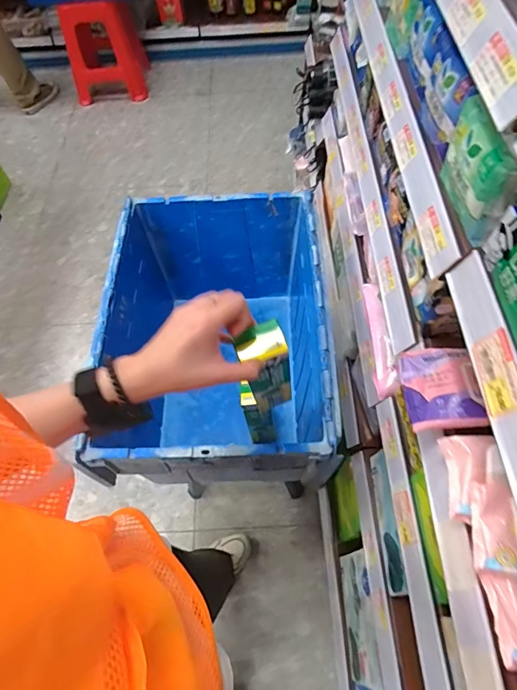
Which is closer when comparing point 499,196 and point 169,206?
point 499,196

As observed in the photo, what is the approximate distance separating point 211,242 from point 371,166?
0.412 meters

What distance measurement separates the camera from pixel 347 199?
980 millimetres

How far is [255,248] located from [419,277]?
0.560m

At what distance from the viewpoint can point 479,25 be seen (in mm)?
372

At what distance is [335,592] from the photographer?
1.119 m

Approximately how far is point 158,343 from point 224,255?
2.205ft

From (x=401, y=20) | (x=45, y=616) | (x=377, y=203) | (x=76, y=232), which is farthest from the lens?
(x=76, y=232)

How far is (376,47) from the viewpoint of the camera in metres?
0.681

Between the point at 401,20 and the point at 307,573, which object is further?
the point at 307,573

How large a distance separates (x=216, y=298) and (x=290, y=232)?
59.9cm

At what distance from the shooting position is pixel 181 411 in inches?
41.18

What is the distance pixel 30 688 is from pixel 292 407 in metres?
0.821

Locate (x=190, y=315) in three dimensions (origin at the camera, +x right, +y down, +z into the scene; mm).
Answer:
(-69, -30, 449)

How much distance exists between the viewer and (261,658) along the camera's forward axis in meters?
1.136

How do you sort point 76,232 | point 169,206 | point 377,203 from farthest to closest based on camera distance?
1. point 76,232
2. point 169,206
3. point 377,203

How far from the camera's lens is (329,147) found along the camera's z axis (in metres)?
1.197

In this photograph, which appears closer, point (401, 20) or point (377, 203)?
point (401, 20)

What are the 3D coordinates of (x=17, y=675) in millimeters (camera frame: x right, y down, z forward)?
(-110, 151, 200)

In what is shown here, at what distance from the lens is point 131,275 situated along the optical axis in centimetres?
92.2

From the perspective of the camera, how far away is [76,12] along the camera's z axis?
2.267 meters

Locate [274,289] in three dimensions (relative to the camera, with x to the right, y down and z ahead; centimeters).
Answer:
(4.2, -14.9, 118.0)

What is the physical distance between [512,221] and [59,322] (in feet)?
5.680
